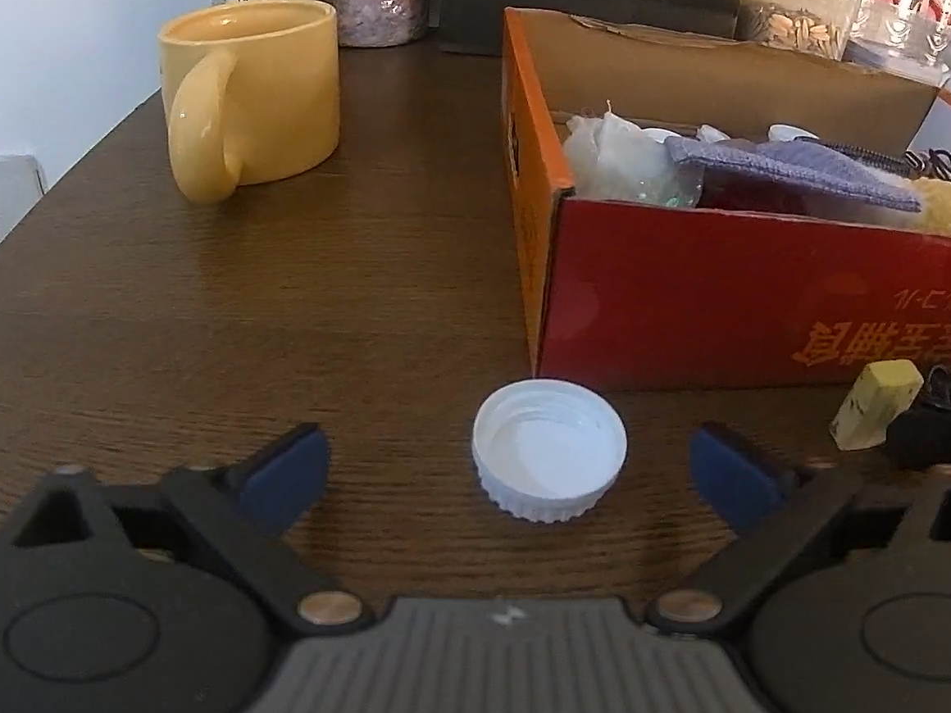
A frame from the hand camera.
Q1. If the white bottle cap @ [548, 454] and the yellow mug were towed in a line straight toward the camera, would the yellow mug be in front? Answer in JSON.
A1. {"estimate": "no"}

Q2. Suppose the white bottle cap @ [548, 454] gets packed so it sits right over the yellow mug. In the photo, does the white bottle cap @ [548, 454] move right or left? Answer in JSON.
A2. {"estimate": "left"}

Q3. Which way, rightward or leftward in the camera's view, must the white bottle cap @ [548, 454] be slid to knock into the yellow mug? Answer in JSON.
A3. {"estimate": "leftward"}

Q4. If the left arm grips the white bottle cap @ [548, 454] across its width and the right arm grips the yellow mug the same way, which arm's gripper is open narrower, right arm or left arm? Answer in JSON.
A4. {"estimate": "left arm"}

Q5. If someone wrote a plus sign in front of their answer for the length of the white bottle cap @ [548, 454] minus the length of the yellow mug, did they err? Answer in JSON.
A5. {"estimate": "yes"}

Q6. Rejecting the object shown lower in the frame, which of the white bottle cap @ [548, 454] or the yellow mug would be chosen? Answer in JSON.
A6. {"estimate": "the yellow mug"}

